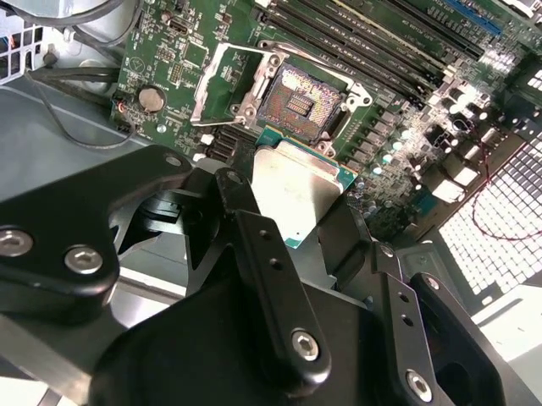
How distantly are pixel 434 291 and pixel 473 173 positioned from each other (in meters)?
0.218

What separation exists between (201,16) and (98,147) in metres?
0.128

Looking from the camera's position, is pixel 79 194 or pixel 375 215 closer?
pixel 79 194

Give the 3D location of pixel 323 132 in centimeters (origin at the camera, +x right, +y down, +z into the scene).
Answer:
(4.7, -6.0, 29.3)

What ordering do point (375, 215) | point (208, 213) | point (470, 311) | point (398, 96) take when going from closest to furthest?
point (208, 213) → point (470, 311) → point (398, 96) → point (375, 215)

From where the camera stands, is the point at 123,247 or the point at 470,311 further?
the point at 470,311

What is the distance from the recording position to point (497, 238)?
0.820 feet

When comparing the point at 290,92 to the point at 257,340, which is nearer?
the point at 257,340

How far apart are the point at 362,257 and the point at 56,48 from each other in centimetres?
30.1

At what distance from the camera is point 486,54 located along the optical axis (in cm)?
25.3

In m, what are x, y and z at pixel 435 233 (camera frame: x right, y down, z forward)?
(0.154, 0.030, 0.310)

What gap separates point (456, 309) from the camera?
0.105 m

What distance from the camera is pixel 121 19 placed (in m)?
0.260

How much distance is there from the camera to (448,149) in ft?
0.947

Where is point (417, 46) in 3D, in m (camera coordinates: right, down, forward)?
(0.111, -0.116, 0.249)

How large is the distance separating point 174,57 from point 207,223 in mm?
202

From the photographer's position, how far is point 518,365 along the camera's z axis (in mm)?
539

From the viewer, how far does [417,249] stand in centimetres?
30.2

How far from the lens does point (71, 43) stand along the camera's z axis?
0.274 m

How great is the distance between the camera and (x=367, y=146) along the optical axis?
29.6cm

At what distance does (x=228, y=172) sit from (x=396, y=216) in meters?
0.272

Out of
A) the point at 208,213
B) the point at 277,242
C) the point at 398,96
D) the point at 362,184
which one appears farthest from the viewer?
the point at 362,184

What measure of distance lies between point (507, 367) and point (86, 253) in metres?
0.110
